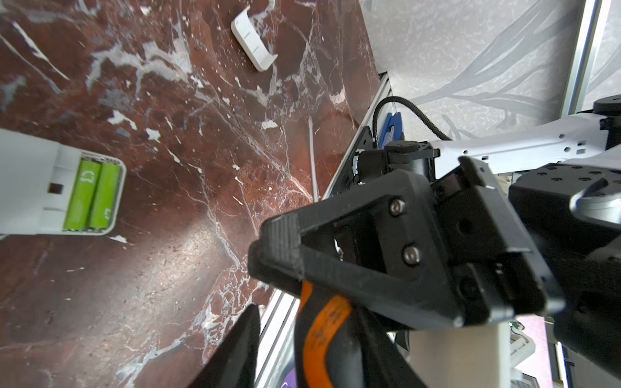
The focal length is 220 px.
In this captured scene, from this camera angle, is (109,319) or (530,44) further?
(530,44)

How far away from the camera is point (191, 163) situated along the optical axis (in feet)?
0.69

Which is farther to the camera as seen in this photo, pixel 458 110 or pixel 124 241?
pixel 458 110

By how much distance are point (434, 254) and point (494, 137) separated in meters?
0.34

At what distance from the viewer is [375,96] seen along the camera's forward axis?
552mm

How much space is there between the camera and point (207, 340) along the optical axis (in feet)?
0.73

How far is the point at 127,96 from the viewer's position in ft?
0.56

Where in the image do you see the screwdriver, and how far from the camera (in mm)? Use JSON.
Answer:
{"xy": [319, 332], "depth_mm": 76}

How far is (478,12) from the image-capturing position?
45.2cm

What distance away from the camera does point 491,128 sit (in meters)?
0.60

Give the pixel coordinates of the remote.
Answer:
[29,187]

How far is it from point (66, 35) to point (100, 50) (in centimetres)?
1.6

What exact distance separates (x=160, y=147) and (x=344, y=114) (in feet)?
1.09

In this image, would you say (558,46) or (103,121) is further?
(558,46)

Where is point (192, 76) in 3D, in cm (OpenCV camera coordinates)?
(-11.2, -10.5, 20.9)

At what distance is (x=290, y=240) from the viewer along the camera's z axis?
7.9cm

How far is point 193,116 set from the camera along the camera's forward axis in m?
0.21

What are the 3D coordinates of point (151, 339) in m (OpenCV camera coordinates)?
(-0.135, 0.117, 0.186)

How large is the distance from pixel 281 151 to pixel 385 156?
0.20 metres
